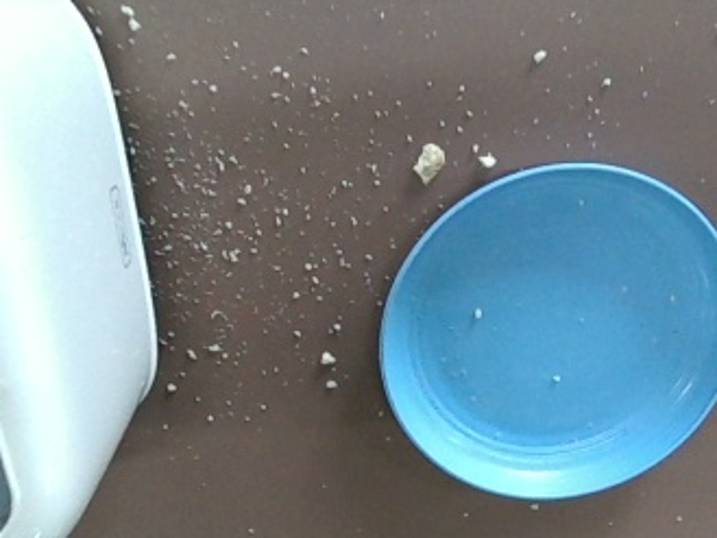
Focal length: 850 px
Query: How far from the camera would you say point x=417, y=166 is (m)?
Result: The camera is 0.438 m from point x=417, y=166.
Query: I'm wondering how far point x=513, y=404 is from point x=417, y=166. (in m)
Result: The distance is about 0.148 m.
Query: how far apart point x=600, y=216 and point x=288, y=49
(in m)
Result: They're about 0.177 m apart.
